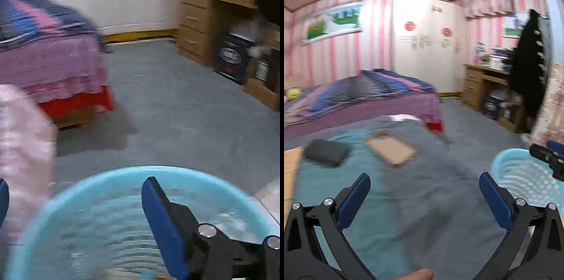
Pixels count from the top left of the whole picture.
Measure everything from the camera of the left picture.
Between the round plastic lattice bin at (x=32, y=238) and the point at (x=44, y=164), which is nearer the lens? The round plastic lattice bin at (x=32, y=238)
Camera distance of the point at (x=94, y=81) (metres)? Around 0.975 metres
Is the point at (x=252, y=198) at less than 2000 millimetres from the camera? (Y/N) Y
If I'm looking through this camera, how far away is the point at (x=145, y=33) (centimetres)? Around 247.1 centimetres
